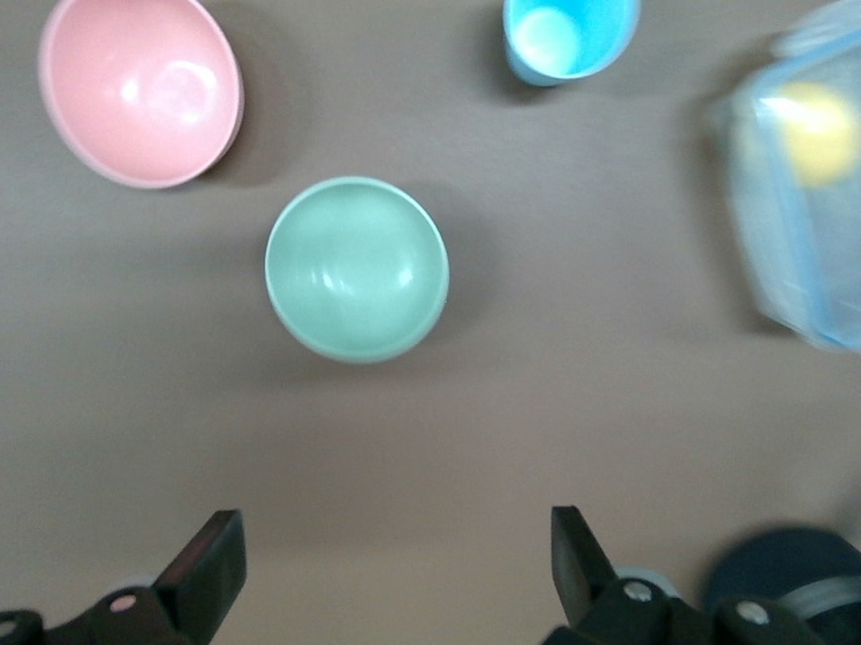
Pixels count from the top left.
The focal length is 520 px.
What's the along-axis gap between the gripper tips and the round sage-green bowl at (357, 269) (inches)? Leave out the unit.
10.5
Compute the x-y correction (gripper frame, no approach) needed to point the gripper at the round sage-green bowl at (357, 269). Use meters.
left: 0.049, then up: 0.074
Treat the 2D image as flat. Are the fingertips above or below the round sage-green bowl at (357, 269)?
below
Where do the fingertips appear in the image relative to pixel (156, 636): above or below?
above
